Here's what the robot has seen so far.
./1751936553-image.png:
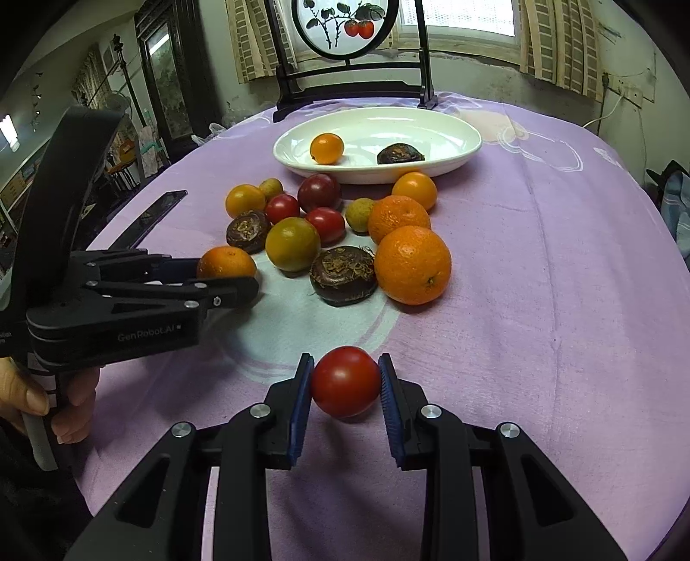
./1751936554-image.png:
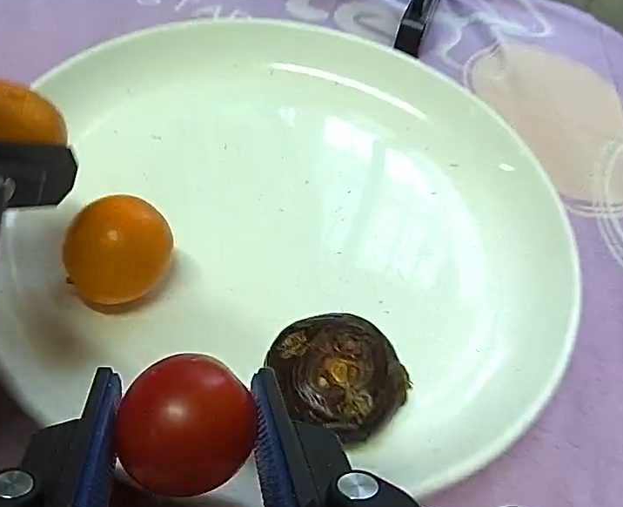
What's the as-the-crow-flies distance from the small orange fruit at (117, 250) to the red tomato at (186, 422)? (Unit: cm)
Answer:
9.1 centimeters
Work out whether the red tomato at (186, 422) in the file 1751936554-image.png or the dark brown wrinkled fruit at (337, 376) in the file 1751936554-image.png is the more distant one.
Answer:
the dark brown wrinkled fruit
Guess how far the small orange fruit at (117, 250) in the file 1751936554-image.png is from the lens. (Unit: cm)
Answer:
17.0 centimeters
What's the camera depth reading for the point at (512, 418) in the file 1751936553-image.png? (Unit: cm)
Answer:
10.5 centimeters
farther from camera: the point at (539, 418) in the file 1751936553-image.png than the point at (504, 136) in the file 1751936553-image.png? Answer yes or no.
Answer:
no
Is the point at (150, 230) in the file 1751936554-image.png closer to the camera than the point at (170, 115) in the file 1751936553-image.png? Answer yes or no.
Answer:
yes
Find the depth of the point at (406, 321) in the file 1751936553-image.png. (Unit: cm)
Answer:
15.3 centimeters
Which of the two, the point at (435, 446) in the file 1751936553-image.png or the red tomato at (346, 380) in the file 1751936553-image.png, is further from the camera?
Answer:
the red tomato at (346, 380) in the file 1751936553-image.png
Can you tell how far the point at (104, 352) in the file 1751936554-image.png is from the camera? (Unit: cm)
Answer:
17.6 centimeters
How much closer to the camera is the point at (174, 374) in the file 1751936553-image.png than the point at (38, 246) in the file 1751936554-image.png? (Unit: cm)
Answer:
4.5 centimeters
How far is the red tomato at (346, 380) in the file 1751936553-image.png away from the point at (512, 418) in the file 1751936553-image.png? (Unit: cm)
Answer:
9.0 centimeters
